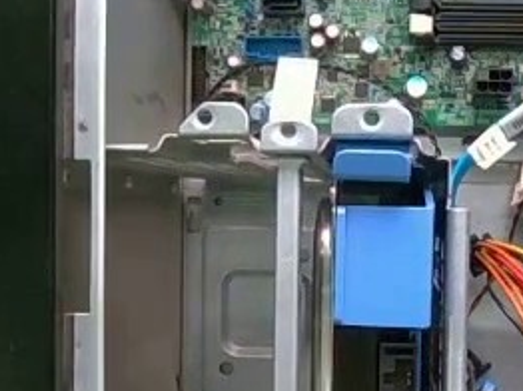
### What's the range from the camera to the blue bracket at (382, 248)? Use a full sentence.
Seen from the camera, the blue bracket at (382, 248) lies at a depth of 17.3 centimeters.

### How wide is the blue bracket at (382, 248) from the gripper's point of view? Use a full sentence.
The blue bracket at (382, 248) is approximately 2.1 centimeters in width.

